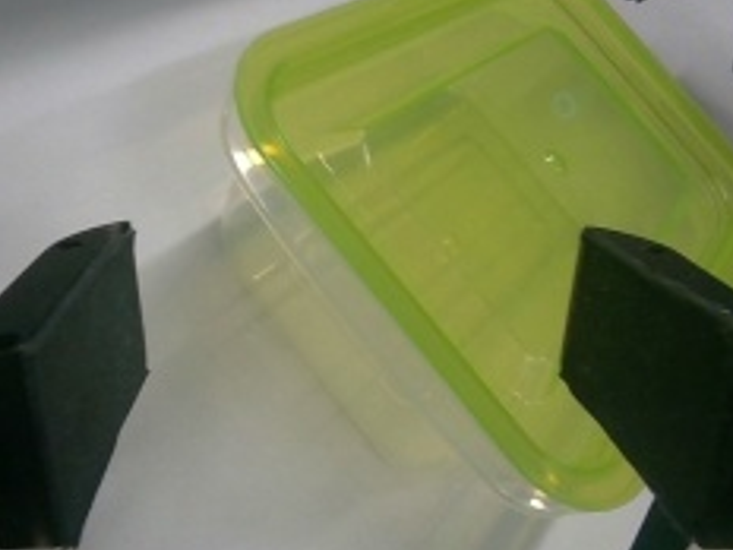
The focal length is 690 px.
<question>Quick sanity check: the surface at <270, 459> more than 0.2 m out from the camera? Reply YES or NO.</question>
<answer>NO</answer>
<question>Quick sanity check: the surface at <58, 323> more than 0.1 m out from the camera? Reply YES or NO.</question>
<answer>NO</answer>
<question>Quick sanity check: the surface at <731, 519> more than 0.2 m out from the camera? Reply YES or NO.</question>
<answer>NO</answer>
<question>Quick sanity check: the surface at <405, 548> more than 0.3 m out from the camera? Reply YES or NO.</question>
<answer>NO</answer>
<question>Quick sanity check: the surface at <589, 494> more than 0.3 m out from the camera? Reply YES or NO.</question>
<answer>NO</answer>
